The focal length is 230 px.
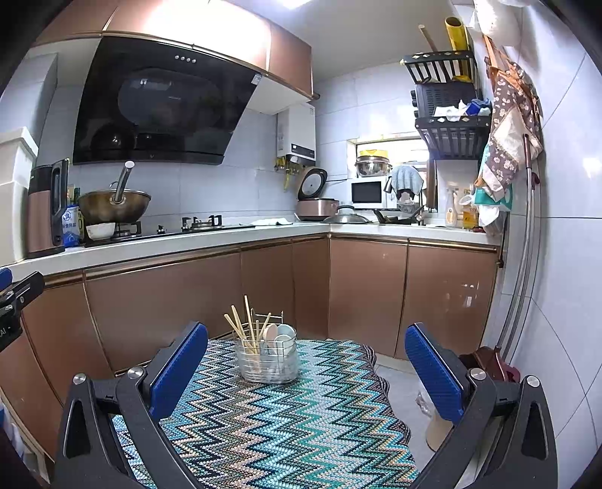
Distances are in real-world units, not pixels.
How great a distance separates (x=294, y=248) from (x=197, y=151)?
0.776 meters

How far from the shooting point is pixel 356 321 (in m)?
1.278

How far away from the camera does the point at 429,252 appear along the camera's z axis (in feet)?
3.213

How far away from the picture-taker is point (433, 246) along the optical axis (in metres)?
0.965

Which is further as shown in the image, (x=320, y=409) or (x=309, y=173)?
(x=309, y=173)

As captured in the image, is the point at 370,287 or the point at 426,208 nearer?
the point at 370,287

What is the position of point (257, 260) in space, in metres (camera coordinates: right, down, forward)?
(-0.195, 0.019, 0.922)

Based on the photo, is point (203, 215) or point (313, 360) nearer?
point (313, 360)

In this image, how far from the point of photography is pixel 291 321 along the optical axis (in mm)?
1128

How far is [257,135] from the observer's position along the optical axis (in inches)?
59.32

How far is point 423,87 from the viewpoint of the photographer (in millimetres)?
898

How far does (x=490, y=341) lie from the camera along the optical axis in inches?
31.06

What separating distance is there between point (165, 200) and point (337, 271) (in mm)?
1052

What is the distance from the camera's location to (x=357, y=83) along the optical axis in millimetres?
1575

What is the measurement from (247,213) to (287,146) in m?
0.588

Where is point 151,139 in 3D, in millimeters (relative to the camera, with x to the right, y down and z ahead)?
(-746, -561, 824)

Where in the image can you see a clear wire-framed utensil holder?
[268,363]

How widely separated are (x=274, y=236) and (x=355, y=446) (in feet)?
2.684

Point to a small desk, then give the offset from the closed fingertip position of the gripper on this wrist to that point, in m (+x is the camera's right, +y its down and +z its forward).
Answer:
(301, 433), offset (-0.010, 0.301, 0.220)
